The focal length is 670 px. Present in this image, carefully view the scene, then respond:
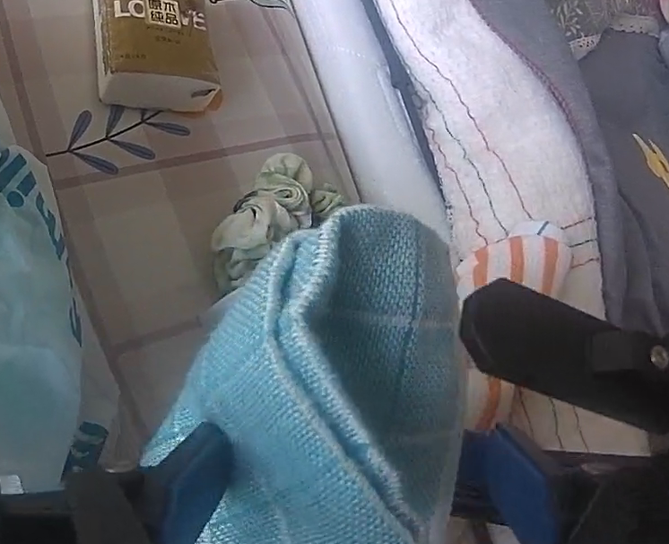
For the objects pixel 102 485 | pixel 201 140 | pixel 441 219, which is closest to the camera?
pixel 102 485

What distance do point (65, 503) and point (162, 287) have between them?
0.614ft

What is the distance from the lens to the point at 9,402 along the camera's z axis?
0.499 ft

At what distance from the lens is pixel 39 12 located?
27.9cm

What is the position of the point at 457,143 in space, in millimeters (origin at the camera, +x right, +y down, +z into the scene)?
(67, -70, 355)

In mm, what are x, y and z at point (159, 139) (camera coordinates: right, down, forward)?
(-80, -60, 294)

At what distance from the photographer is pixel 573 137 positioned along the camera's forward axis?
1.164 feet

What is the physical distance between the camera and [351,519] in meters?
0.121

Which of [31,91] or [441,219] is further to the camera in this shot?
[441,219]

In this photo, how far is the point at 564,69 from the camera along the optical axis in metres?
0.351

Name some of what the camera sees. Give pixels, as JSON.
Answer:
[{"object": "blue towel", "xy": [344, 387]}]

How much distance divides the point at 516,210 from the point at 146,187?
184mm

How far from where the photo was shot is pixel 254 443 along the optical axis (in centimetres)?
12.8

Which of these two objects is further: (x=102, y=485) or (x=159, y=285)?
(x=159, y=285)

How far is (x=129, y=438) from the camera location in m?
0.237

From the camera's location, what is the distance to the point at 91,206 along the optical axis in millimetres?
263

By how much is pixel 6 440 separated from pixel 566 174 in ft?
0.993

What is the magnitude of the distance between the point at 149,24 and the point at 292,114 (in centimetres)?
9.5
